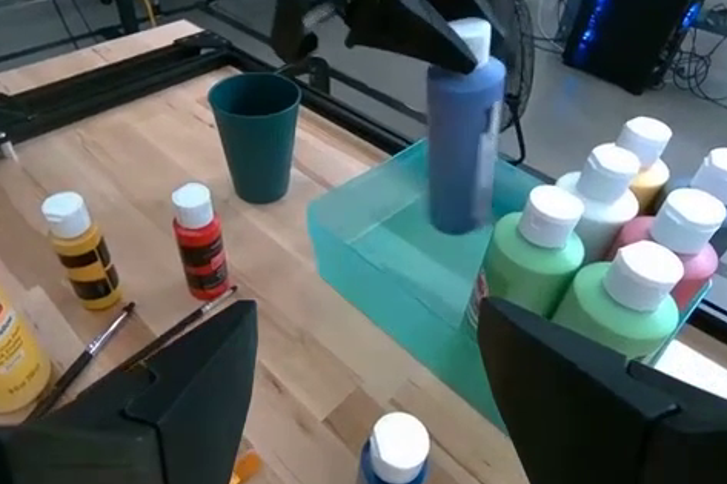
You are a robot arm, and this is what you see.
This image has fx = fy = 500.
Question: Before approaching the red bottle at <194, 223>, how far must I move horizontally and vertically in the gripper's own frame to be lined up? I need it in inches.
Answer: Left: 4.2 inches and down: 2.5 inches.

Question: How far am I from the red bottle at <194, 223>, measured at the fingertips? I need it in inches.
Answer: 10.6 inches.

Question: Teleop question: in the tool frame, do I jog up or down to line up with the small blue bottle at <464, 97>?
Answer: Up.

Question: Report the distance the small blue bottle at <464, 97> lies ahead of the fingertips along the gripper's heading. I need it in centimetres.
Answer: 22.0 centimetres.

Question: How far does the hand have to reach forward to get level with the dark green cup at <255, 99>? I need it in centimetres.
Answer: 39.9 centimetres.

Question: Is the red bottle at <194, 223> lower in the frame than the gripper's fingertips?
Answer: No.

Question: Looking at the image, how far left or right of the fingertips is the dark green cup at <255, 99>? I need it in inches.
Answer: Left: 3.3 inches.

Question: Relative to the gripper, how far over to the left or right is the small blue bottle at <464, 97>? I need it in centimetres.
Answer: Right: 7.2 centimetres.

